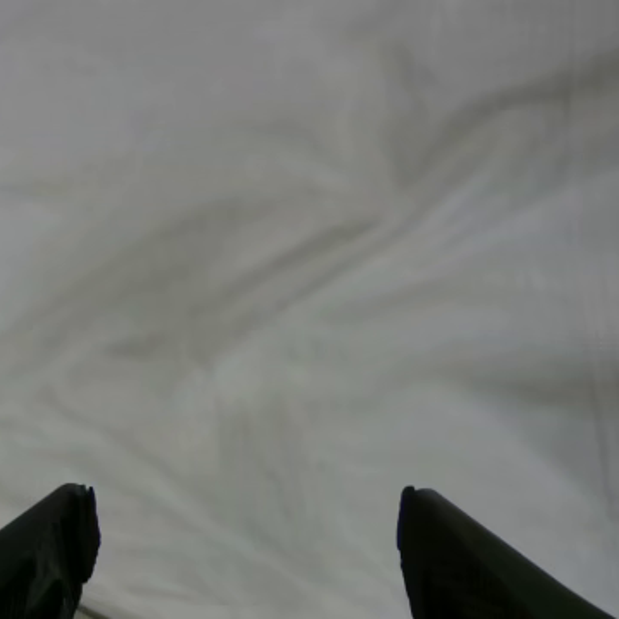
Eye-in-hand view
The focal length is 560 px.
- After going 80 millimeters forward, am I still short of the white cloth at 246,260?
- yes
